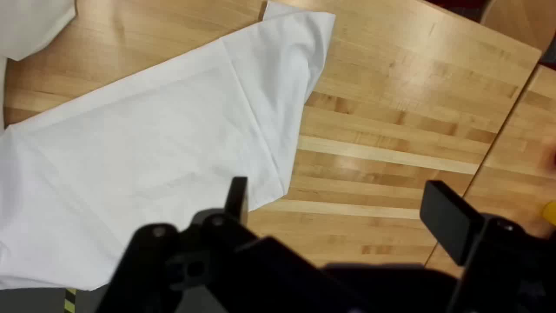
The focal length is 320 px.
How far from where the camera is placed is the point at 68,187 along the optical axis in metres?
0.466

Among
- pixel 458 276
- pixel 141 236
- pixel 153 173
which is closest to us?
pixel 141 236

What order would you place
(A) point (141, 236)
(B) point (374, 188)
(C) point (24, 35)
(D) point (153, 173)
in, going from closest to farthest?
(A) point (141, 236), (C) point (24, 35), (D) point (153, 173), (B) point (374, 188)

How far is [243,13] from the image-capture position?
0.446 metres

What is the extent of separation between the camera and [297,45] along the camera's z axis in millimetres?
482

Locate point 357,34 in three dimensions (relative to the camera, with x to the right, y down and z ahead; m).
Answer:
(0.128, -0.199, 0.519)

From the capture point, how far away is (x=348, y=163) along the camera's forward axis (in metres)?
0.632

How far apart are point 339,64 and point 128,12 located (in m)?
0.319

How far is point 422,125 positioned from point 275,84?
13.38 inches

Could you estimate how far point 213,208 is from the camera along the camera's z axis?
1.795ft

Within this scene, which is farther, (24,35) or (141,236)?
(24,35)

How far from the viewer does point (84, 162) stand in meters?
0.460

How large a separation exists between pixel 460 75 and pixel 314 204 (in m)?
0.384

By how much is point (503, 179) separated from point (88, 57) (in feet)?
3.071

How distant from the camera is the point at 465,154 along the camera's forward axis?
28.78 inches

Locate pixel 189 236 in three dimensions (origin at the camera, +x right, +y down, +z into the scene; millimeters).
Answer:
(-31, 28, 112)

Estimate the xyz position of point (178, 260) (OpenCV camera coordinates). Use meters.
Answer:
(-0.033, 0.035, 0.106)

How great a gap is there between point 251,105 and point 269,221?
0.241m

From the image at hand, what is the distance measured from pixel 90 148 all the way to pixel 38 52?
13.5 centimetres

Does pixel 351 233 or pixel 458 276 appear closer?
pixel 351 233

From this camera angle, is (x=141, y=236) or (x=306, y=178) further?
(x=306, y=178)

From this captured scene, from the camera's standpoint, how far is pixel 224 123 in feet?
1.644

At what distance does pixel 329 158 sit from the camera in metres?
0.611
